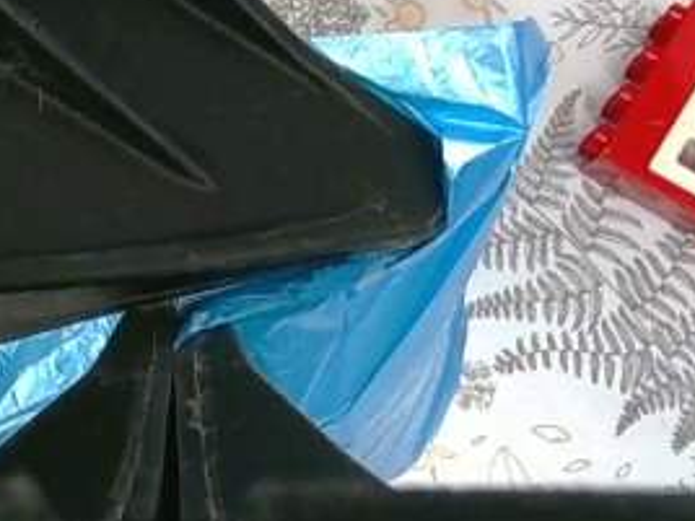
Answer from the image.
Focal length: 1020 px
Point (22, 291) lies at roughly 10.2 cm from the camera.
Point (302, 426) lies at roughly 9.5 cm from the camera.
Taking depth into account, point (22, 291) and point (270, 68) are 4.5 cm apart.
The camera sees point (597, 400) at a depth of 37.2 cm.
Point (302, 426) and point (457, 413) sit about 28.3 cm from each other.
